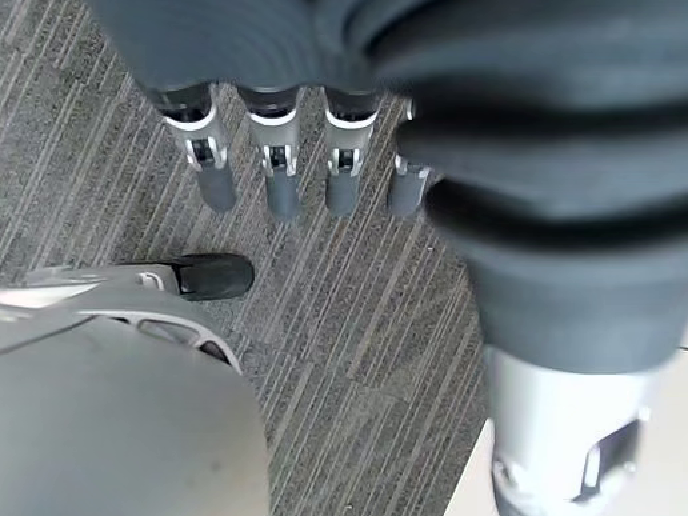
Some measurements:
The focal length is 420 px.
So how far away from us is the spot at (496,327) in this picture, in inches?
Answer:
approximately 2 inches
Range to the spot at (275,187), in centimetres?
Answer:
approximately 18 centimetres
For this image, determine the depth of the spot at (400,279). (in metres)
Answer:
approximately 0.72 metres
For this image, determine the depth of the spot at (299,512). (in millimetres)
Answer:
approximately 669 millimetres
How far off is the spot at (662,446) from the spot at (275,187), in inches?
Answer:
approximately 22 inches
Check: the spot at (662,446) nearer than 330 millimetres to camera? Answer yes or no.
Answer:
no
